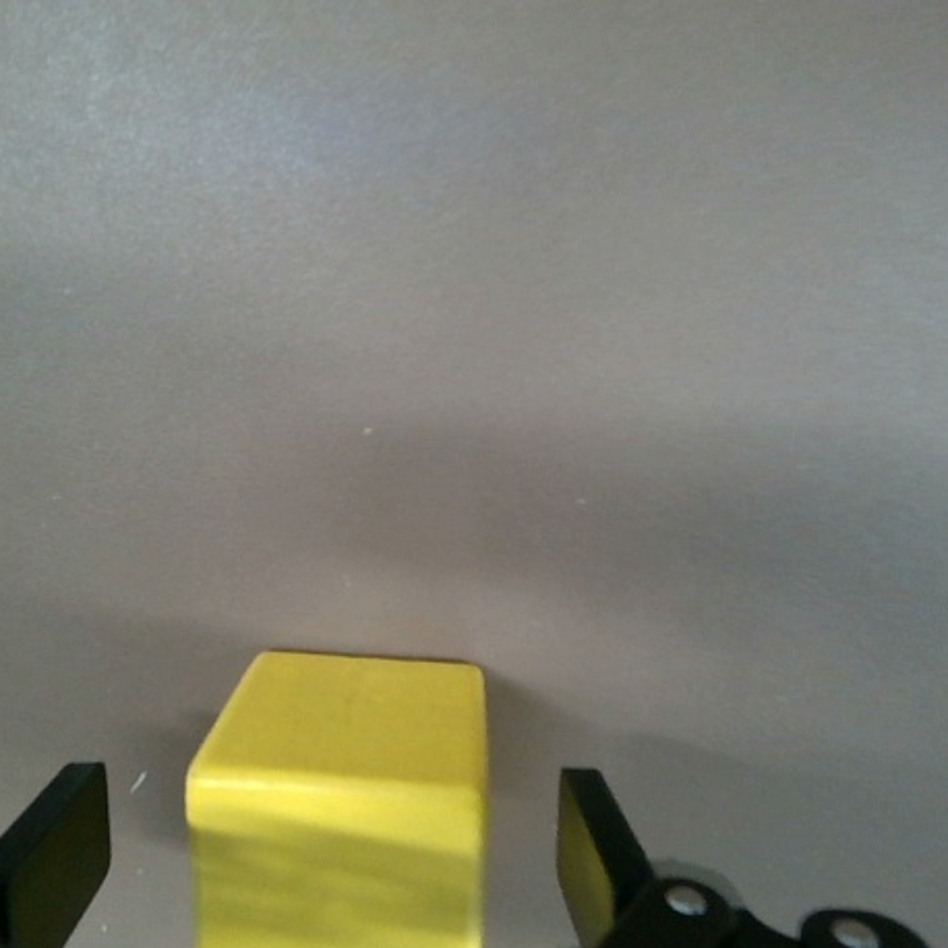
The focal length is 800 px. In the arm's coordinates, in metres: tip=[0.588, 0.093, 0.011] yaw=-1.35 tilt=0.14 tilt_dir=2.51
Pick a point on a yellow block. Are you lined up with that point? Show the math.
Yellow block: at (338, 818)
Going straight down, the gripper lands at: (341, 791)
Gap right in the picture ≈ 0.004 m
Gap up in the picture ≈ 0.015 m, after correcting for the viewing angle (in raw pixels, the point is below the landing spot)
Picture right, in the arm's axes = (cos(yaw), sin(yaw)) = (cos(-1.35), sin(-1.35)) = (0.219, -0.976)
Picture up, in the arm's axes = (-sin(yaw), cos(yaw)) = (0.976, 0.219)
Move = gap right * picture right + gap up * picture up = 0.004 * (0.219, -0.976) + 0.015 * (0.976, 0.219) = (0.016, -0.001) m
New position = tip + move = (0.588, 0.093) + (0.016, -0.001) = (0.604, 0.092) m
Distance to move = sqrt(0.016^2 + (-0.001)^2) = 0.016 m
Lined up (within 0.02 m)? 0.016 < 0.02, so yes
